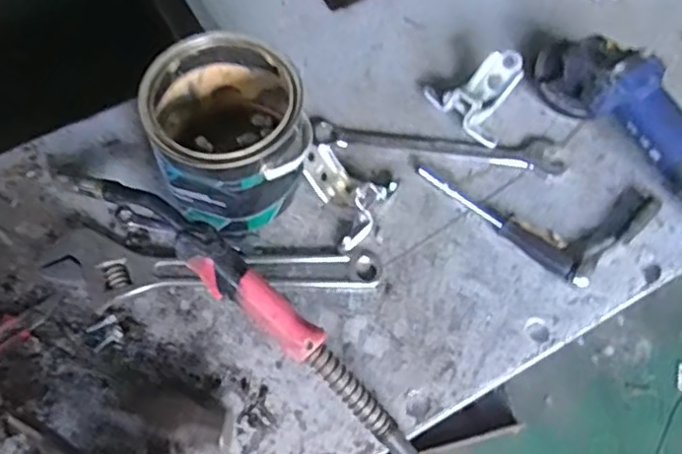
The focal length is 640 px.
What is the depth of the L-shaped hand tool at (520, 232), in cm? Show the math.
Edges: (421, 177), (661, 204)
True size across the view ≈ 27.5 cm
Apparent size = sqrt((661 - 421)^2 + (204 - 177)^2) = 242 px
Distance from the camera = focal length * true size / apparent size = 640 * 27.5 / 242 = 72.7 cm
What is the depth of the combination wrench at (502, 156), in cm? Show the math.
Edges: (313, 126), (559, 158)
True size across the view ≈ 29.7 cm
Apparent size = sqrt((559 - 313)^2 + (158 - 126)^2) = 248 px
Distance from the camera = focal length * true size / apparent size = 640 * 29.7 / 248 = 76.6 cm
